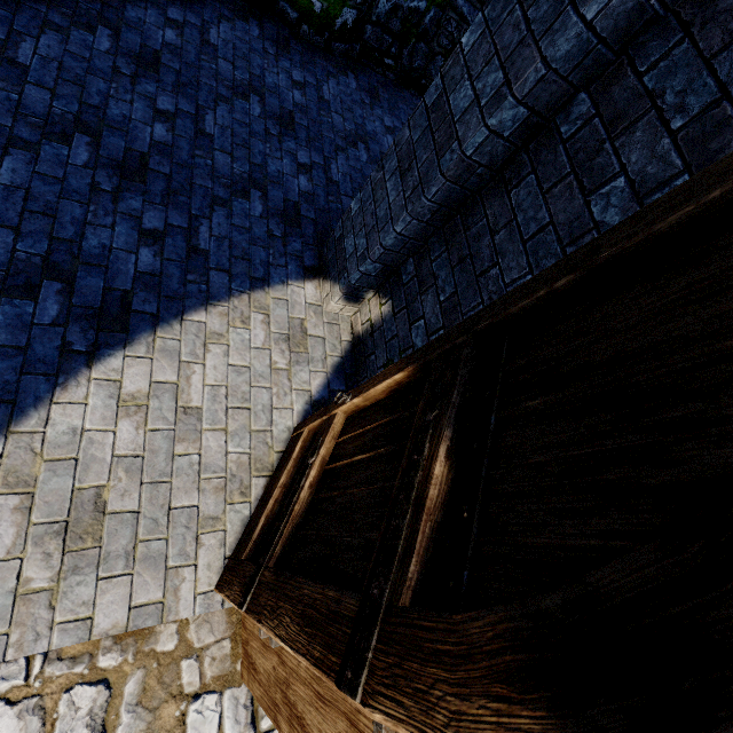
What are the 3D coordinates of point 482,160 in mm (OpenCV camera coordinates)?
(727, -1286, 2293)

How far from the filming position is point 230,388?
310cm

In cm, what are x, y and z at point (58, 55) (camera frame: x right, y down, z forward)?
(-282, -285, 336)

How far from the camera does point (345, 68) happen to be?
5.71 m

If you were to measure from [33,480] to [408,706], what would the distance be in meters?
2.64

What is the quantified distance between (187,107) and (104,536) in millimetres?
4158

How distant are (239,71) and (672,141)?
488cm

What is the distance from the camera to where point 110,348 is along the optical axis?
2.75m

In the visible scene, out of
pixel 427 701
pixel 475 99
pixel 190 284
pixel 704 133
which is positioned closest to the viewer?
pixel 427 701

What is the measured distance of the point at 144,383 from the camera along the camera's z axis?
279 centimetres

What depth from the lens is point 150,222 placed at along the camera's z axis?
10.7ft

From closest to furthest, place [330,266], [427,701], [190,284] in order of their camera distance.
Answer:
1. [427,701]
2. [190,284]
3. [330,266]

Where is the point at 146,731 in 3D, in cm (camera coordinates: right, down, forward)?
(-131, 216, 217)

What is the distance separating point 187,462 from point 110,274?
5.34 ft

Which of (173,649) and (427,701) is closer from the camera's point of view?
(427,701)

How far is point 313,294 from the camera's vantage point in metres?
3.88

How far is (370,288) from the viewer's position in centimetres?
354

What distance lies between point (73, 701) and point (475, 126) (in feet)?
13.2

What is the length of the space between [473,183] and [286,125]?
10.7ft

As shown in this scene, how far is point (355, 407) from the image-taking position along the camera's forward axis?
2.33 metres

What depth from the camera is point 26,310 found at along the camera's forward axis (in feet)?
8.44

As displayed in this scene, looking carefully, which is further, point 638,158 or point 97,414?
point 97,414

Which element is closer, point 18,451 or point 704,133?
point 704,133
